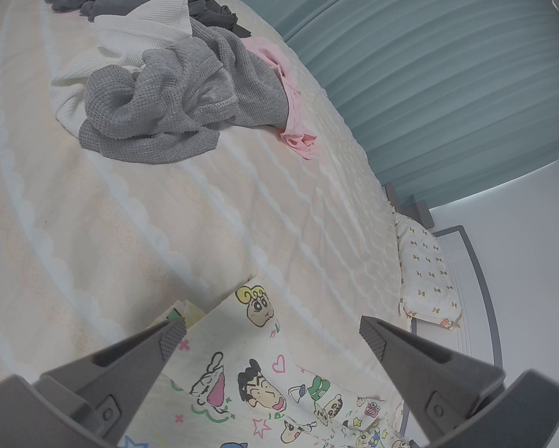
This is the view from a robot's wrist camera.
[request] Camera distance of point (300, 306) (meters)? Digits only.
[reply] 0.236
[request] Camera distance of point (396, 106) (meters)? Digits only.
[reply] 0.997
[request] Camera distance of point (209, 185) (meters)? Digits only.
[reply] 0.193
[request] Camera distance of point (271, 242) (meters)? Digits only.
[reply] 0.230
